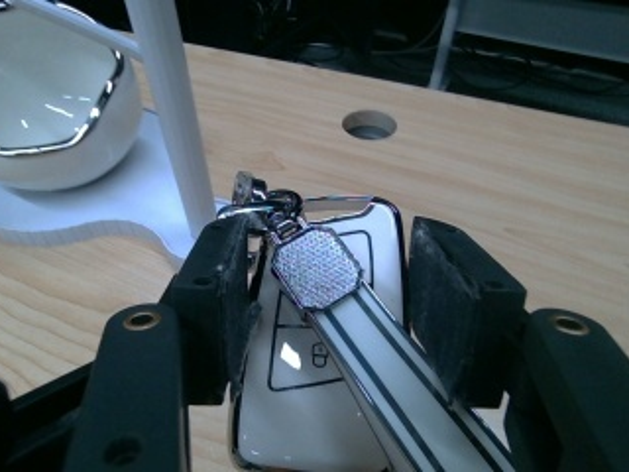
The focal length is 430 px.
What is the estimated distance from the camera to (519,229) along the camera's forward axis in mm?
309

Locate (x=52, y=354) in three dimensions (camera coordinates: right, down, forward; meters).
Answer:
(-0.151, 0.068, 0.237)

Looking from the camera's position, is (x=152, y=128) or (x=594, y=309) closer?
(x=594, y=309)

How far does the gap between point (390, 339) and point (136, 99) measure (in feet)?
0.925

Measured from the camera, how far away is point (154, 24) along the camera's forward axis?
0.166m

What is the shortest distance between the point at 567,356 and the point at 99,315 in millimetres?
257

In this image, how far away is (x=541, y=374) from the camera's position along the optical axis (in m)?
0.065

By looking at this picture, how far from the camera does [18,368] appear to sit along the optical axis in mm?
231

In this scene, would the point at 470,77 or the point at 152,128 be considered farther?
the point at 470,77

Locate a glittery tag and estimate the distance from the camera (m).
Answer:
(317, 268), 0.099 m

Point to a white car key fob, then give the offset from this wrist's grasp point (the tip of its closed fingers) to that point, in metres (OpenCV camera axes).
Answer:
[311,364], offset (-0.004, 0.025, -0.008)

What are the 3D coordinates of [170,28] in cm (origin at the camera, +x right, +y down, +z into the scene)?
(-5.9, -8.5, 17.1)

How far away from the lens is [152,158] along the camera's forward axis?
33.7 cm

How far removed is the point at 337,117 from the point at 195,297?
1.167ft

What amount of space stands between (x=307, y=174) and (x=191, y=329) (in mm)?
282

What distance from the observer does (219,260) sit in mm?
83

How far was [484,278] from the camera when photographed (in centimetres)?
7.8

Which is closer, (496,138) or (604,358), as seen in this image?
(604,358)

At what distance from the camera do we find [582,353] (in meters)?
0.064
